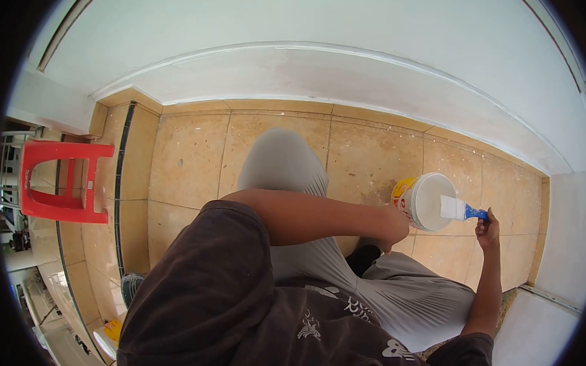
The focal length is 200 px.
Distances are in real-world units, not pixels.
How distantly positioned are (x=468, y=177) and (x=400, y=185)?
1.434 ft

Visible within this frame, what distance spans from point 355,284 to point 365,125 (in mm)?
587

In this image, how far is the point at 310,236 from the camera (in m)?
0.287

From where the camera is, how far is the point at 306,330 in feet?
0.562

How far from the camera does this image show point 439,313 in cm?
27.6

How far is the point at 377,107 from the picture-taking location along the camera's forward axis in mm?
600

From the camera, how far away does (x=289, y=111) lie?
74.1 cm

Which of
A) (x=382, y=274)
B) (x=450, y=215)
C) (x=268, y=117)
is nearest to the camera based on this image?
(x=450, y=215)

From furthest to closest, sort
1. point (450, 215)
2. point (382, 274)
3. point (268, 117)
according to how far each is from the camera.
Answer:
1. point (268, 117)
2. point (382, 274)
3. point (450, 215)

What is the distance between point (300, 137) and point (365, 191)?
1.467 feet

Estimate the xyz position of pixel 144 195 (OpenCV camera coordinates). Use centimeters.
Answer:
(-71.0, 5.0, 76.0)

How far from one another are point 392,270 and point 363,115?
0.564 metres

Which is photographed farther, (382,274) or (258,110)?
(258,110)

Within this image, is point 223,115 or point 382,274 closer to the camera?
point 382,274

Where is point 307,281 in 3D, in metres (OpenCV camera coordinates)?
(0.025, 0.176, 0.326)

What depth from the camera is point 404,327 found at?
0.288 metres

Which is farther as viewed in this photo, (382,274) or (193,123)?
(193,123)

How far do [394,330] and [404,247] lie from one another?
454 mm

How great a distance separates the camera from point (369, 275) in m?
0.499

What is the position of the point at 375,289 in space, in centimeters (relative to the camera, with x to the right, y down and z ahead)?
(17.9, 23.1, 36.2)

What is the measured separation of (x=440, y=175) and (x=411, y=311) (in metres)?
0.426

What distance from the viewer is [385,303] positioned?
1.058 ft

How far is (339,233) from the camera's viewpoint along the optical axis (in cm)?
29.5
